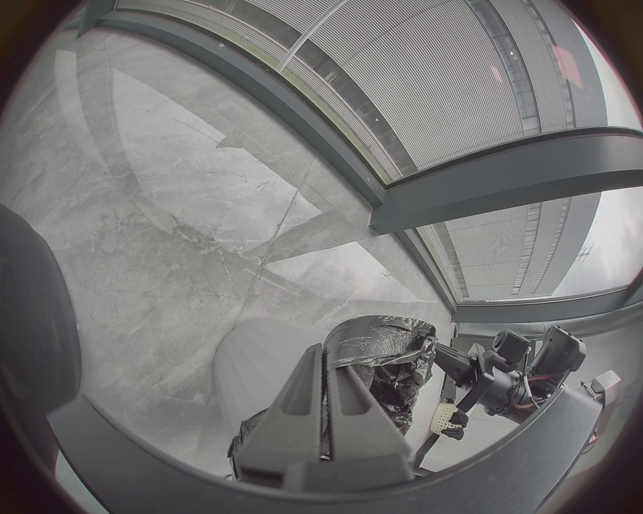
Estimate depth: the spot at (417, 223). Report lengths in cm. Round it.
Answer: It's 47 cm away.
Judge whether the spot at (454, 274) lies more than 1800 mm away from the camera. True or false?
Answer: False
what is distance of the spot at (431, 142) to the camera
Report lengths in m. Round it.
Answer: I'd say 0.37 m.
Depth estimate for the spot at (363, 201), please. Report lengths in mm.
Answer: 560 mm or so.
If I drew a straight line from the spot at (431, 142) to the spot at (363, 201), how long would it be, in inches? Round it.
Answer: Close to 11 in.
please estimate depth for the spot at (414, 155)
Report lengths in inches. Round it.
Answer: 17 in, roughly.
